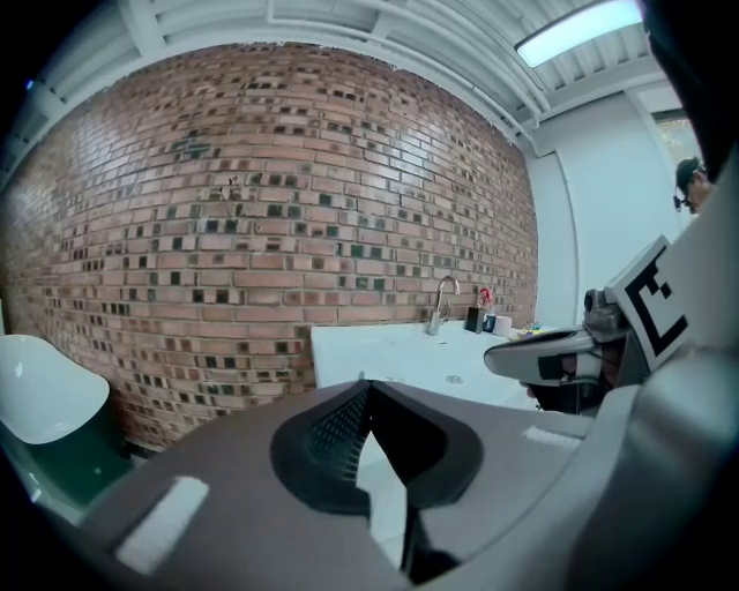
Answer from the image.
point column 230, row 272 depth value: 49.4 cm
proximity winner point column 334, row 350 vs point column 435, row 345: point column 334, row 350
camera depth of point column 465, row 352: 58.4 cm
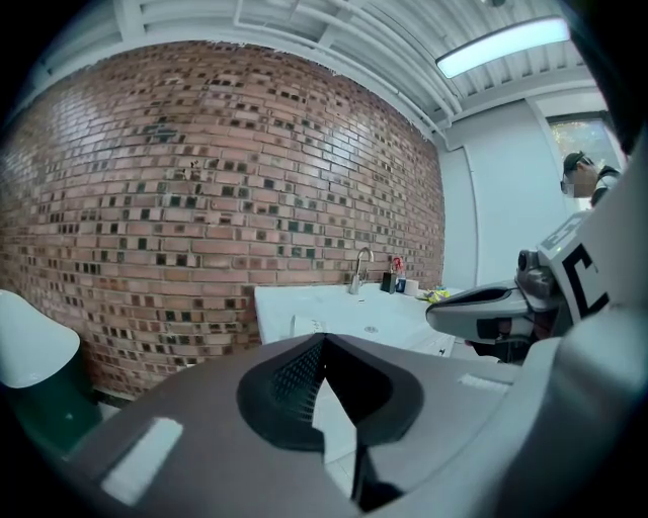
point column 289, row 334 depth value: 34.9 cm
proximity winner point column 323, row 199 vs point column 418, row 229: point column 323, row 199
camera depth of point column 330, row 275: 81.0 cm
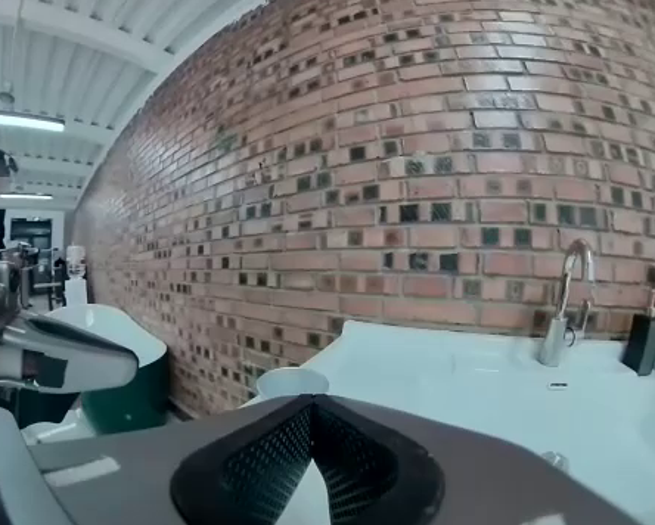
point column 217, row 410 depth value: 87.4 cm
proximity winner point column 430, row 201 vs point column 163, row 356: point column 430, row 201
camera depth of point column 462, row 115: 48.1 cm
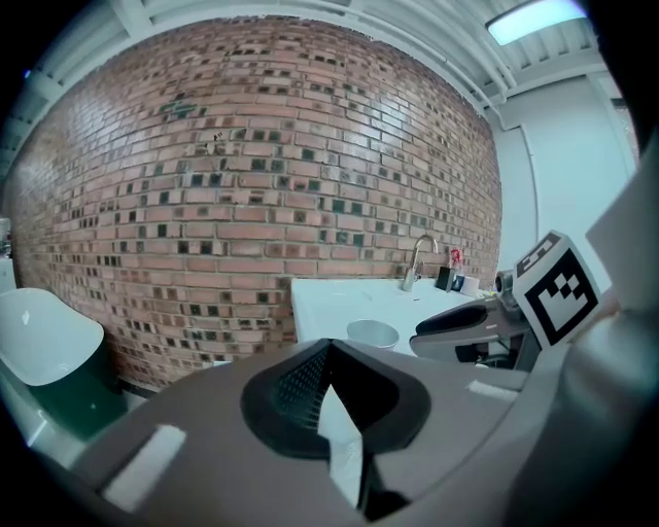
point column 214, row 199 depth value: 44.5 cm
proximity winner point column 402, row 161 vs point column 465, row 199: point column 402, row 161
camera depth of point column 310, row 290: 54.1 cm
